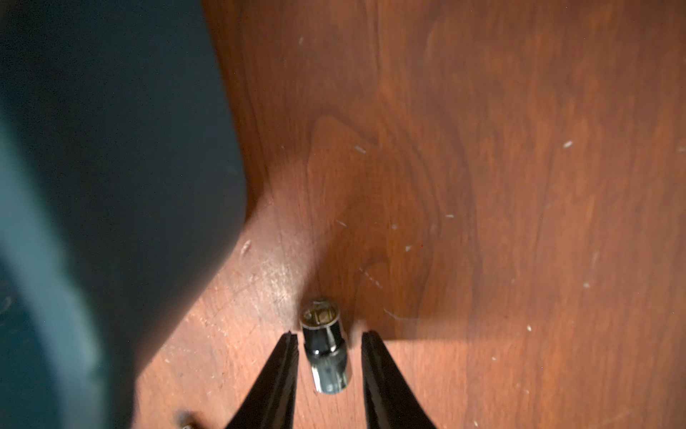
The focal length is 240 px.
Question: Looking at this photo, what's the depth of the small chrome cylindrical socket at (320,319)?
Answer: 3.6 inches

